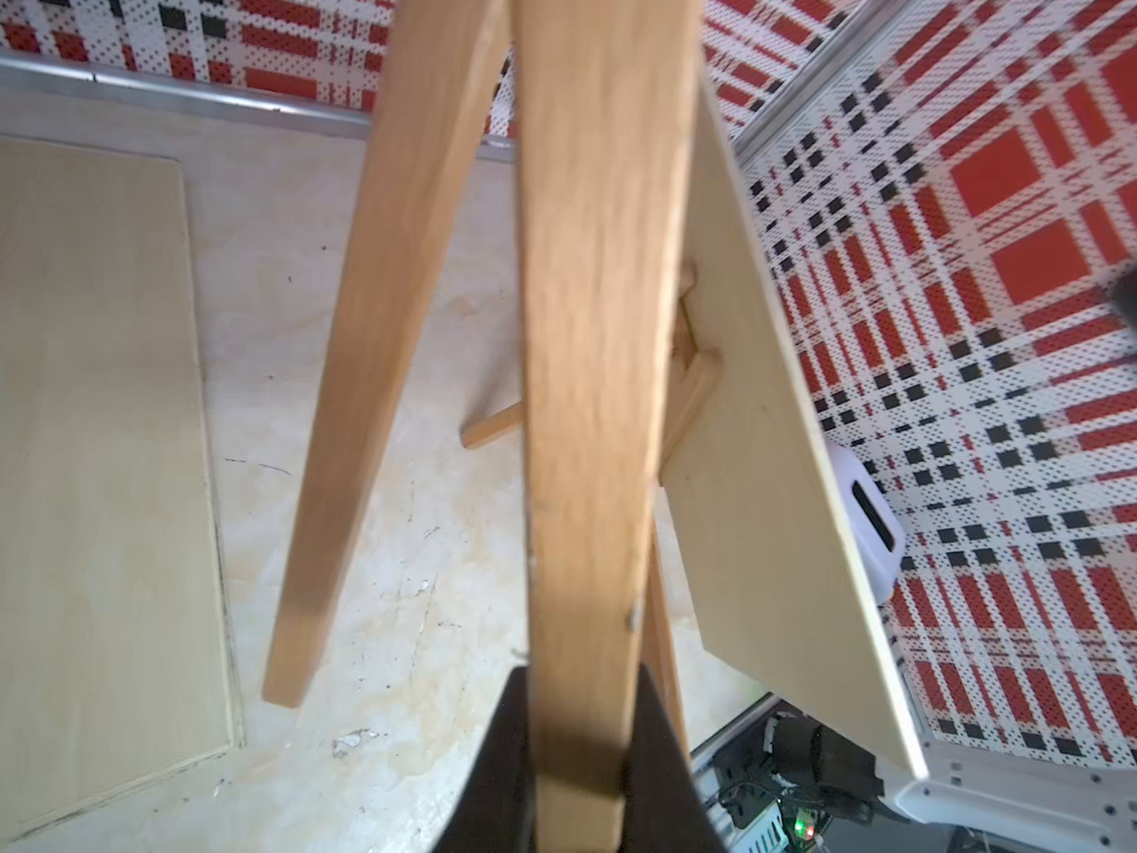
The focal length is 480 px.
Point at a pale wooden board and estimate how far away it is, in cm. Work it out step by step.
Pixel: (55, 670)
Edge pixels: (58, 145), (58, 816)
Size in pixels = 816 - 145 = 671 px
Actual size ≈ 45.8 cm
Depth = focal length * actual size / size in pixels = 480 * 45.8 / 671 = 32.8 cm
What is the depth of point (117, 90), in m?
0.44
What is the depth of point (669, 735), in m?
0.07
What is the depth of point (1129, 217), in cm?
49.3
